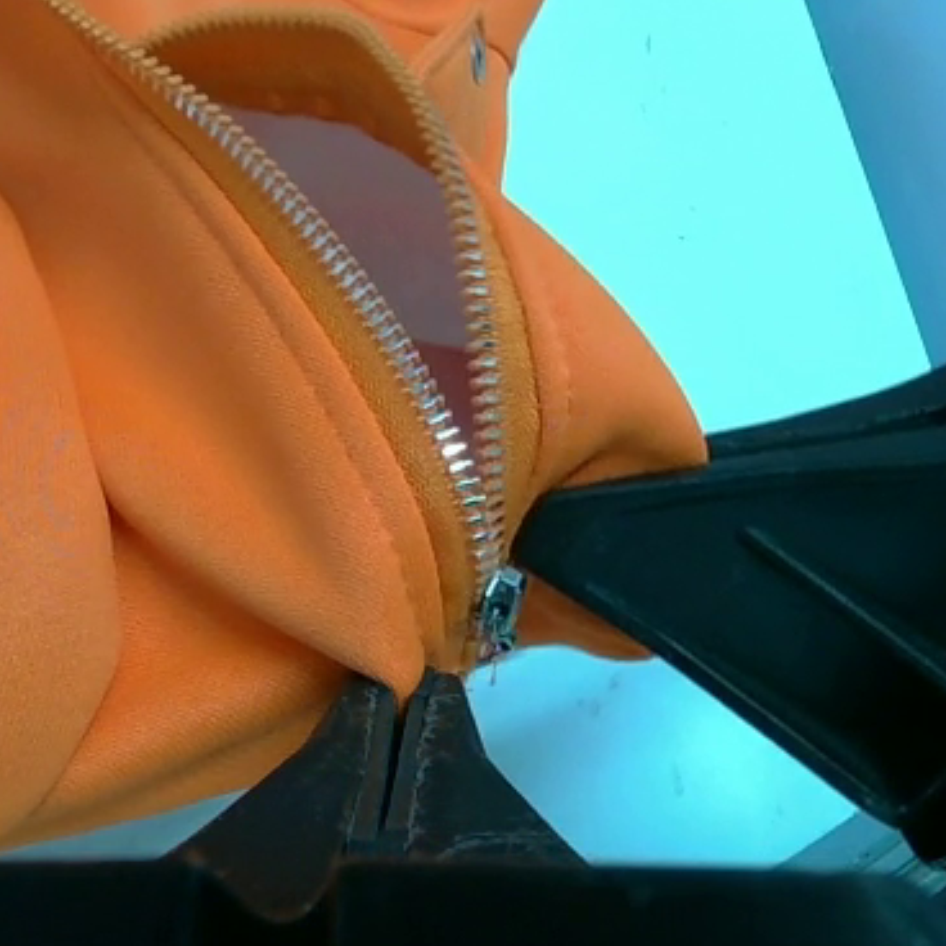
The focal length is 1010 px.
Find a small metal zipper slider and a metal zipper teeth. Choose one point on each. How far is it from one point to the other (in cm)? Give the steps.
Small metal zipper slider: pixel (502, 597), depth ~ 14.8 cm
Metal zipper teeth: pixel (474, 471), depth ~ 13.9 cm
Offset across the image ~ 1.8 cm
Depth offset = 14.8 - 13.9 = 0.9 cm
Total distance = sqrt(offset across the image**2 + depth offset**2) = sqrt(1.8**2 + 0.9**2) = 2.0 cm
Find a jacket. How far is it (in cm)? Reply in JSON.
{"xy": [124, 374], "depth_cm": 15.3}
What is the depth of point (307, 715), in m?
0.152
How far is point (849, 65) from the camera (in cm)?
65.1
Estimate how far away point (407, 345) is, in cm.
13.9
